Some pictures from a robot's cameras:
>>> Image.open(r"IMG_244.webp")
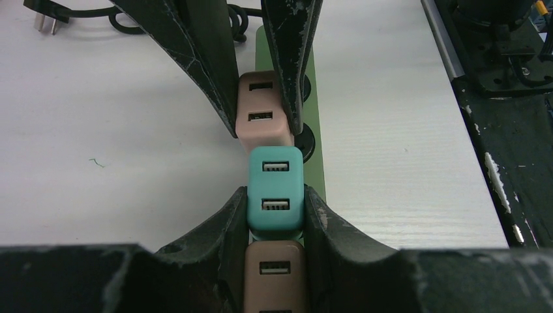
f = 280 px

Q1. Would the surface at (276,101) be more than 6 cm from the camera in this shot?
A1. yes

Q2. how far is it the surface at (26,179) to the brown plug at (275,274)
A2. 24.3 cm

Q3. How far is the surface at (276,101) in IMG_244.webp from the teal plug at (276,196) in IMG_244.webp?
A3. 4.7 cm

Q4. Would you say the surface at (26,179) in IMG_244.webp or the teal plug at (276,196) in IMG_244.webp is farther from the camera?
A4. the surface at (26,179) in IMG_244.webp

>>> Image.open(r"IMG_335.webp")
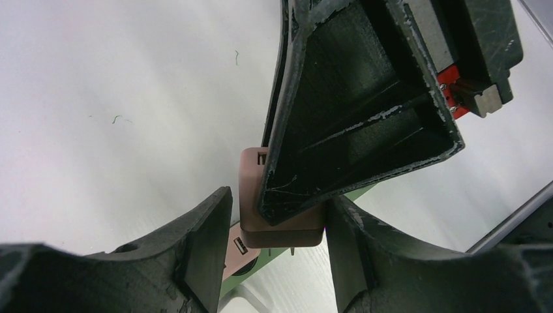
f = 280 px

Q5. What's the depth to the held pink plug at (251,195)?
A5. 12.7 cm

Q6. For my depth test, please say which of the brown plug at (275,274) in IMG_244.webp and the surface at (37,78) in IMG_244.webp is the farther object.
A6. the surface at (37,78) in IMG_244.webp

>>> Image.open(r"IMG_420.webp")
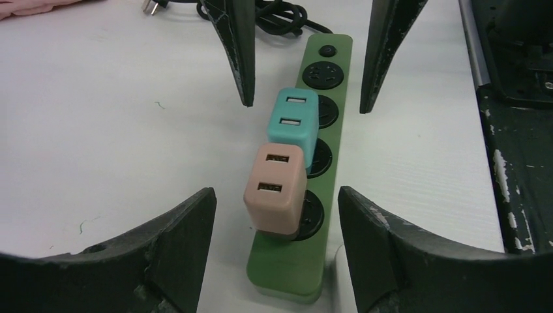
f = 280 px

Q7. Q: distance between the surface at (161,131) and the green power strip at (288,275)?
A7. 18.8 cm

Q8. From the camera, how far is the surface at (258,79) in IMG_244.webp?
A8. 14.5 cm

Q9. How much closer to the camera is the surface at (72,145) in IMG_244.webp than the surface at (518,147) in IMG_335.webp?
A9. 8.7 cm

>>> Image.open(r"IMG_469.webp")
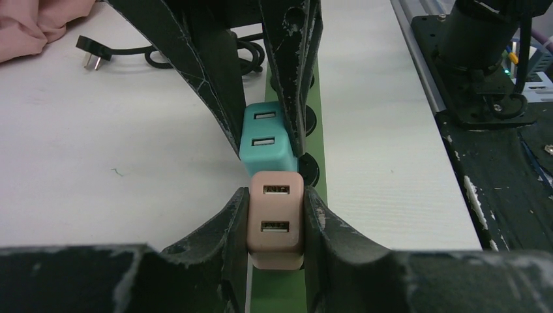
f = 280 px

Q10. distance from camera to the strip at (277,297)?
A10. 14.9 cm

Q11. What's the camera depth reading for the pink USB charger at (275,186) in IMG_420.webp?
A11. 14.4 cm

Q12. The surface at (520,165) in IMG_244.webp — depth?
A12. 20.7 cm

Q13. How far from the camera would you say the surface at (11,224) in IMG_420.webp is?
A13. 23.0 cm

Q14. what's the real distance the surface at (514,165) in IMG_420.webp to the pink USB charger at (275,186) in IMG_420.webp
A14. 20.0 cm

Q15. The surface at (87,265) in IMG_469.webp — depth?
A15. 3.4 cm

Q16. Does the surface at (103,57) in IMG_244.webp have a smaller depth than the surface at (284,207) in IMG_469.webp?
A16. no

